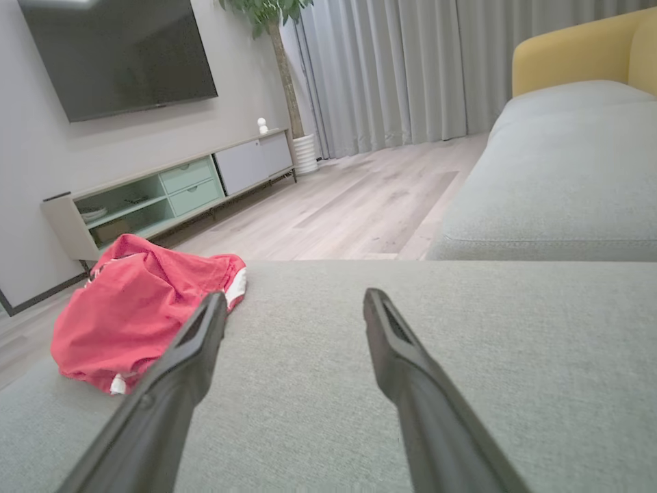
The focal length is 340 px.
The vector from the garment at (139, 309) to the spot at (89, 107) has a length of 7 feet.
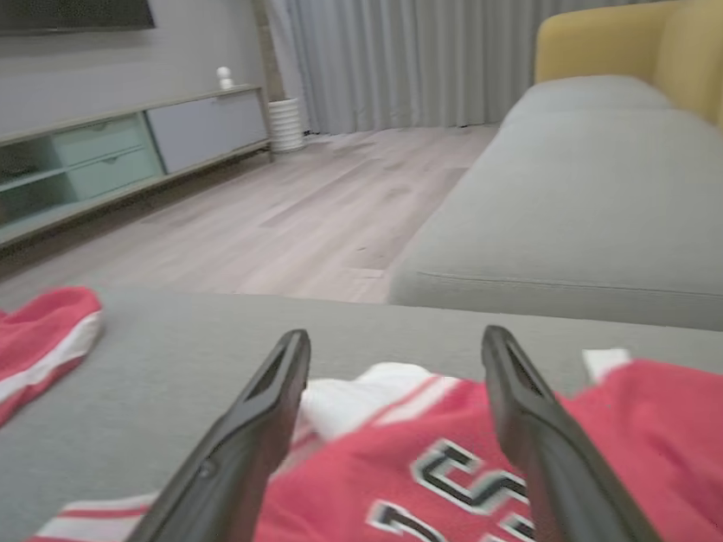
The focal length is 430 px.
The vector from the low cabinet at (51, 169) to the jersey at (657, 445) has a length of 7 feet.
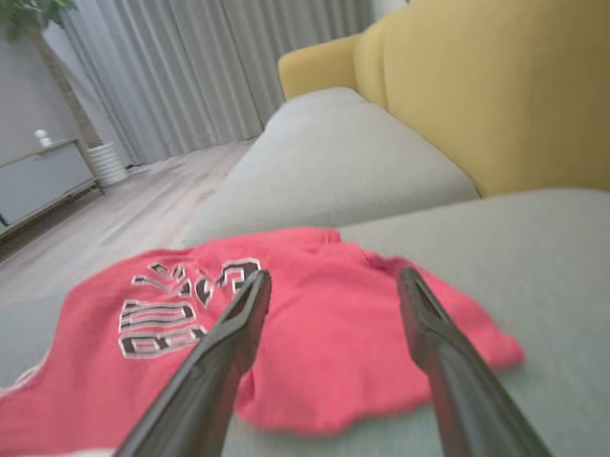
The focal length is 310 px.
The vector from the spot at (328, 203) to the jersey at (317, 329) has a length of 1 foot.
